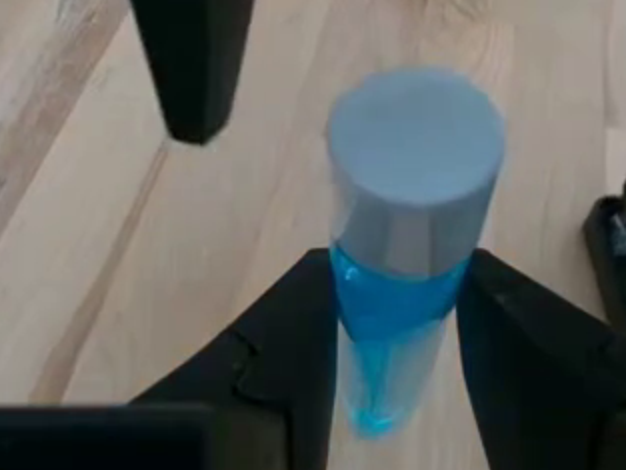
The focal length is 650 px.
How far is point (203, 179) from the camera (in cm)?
26.5
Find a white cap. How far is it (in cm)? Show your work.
Location: (415, 123)
Opposite edges: (416, 69), (416, 279)
Size in the image = 279 − 69 = 210 px
Actual size ≈ 2.7 cm
Distance = focal length × actual size ÷ size in the image = 650 × 2.7 ÷ 210 = 8.4 cm
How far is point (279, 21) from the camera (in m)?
0.318
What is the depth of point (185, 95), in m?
0.064
